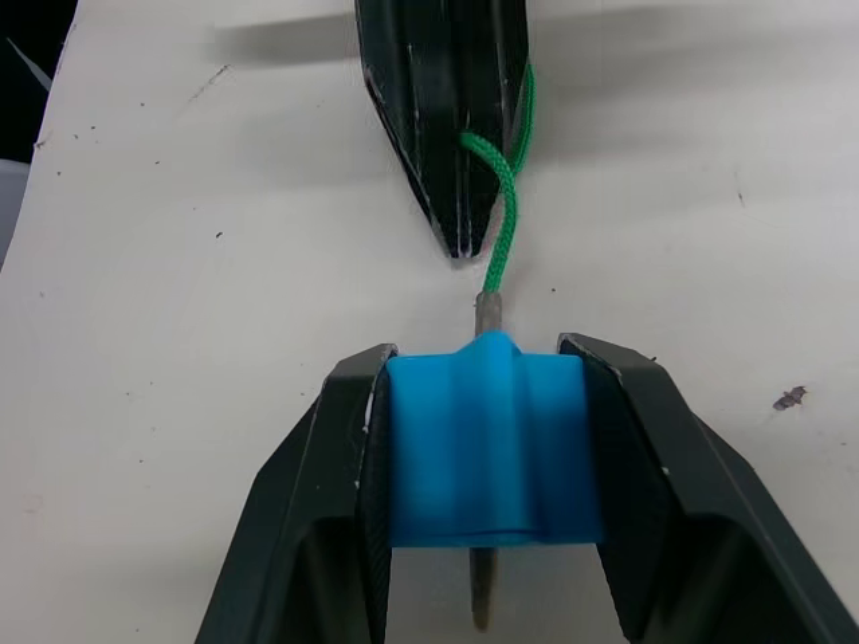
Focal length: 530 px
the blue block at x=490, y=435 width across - 2.9 cm.
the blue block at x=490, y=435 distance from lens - 7.4 cm.
